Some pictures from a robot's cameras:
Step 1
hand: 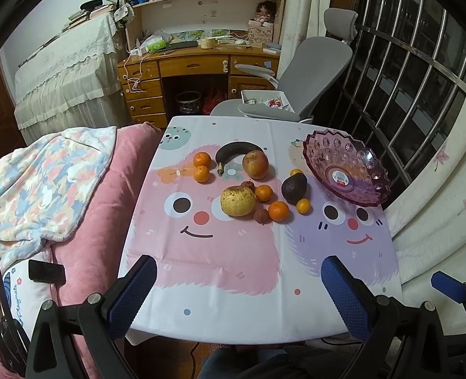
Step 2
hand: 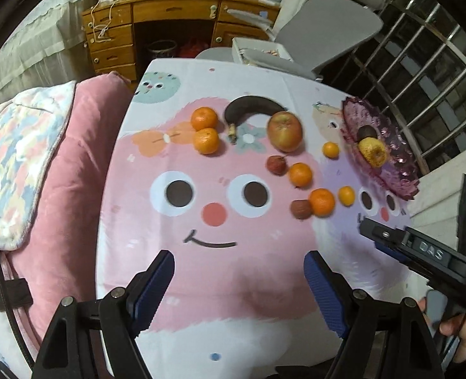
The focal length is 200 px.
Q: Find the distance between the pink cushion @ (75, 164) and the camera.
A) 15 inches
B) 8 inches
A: A
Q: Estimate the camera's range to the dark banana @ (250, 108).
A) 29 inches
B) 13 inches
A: B
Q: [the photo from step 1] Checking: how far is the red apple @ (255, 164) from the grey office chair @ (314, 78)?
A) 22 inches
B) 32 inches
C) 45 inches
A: A
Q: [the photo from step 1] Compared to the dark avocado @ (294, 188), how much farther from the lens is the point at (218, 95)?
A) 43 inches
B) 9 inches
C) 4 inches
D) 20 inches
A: A
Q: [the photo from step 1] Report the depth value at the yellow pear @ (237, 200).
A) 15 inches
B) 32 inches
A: A
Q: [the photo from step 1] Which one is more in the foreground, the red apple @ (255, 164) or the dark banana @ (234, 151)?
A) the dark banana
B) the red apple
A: B
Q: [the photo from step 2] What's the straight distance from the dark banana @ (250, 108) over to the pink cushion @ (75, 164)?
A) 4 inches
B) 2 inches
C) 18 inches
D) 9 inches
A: C
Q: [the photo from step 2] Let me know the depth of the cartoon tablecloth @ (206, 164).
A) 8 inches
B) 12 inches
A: B
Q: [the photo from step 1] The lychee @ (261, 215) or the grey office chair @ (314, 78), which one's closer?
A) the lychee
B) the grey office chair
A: A
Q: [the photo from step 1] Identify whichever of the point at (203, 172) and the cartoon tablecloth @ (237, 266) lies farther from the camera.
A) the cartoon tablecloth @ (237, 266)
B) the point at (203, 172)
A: B
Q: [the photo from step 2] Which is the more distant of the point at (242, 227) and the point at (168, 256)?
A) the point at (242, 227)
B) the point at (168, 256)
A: A
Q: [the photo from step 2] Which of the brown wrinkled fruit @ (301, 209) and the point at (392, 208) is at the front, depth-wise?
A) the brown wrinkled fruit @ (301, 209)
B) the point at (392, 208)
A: A
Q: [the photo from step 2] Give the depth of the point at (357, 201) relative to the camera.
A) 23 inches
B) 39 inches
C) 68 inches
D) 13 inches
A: D
